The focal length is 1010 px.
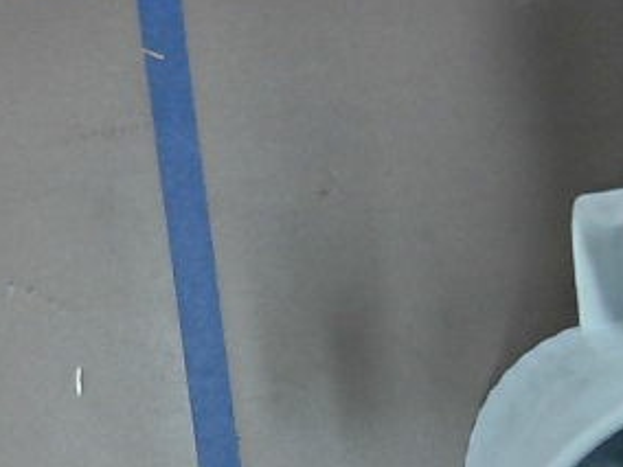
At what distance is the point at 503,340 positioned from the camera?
0.23 m

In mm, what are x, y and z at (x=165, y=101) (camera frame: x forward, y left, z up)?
(240, 33, 30)

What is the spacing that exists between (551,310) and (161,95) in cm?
10.3

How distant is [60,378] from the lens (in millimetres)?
246

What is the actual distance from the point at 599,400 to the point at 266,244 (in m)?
0.10

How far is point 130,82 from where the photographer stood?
0.787 feet

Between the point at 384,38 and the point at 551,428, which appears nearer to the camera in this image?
the point at 551,428

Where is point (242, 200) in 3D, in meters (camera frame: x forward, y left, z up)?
(0.239, 0.016, 0.007)

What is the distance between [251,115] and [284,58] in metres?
0.01

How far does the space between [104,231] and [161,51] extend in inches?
1.70

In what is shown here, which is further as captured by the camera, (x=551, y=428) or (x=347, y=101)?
(x=347, y=101)

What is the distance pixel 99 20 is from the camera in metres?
0.24

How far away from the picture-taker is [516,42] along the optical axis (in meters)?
0.23

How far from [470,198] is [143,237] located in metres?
0.08

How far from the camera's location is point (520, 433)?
7.32 inches

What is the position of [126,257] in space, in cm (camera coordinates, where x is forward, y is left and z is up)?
(24.3, 4.3, -0.6)

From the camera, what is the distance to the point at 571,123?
0.23 metres

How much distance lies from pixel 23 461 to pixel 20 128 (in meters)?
0.08

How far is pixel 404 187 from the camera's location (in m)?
0.23

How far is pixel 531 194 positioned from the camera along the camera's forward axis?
23.2 centimetres
